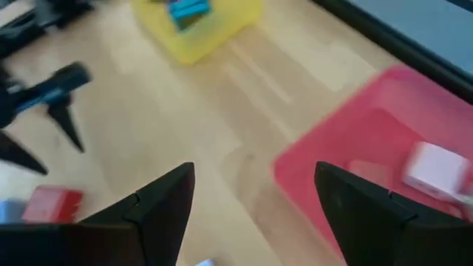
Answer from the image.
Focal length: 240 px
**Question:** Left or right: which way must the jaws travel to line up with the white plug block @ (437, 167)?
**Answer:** Right.

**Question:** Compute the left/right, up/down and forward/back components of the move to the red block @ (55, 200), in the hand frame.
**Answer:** Left 0.249 m / down 0.138 m / forward 0.166 m.

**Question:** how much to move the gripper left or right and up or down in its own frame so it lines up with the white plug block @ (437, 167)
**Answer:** Right 0.194 m / down 0.062 m.

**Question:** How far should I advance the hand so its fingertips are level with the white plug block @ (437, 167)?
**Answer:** 0.118 m.

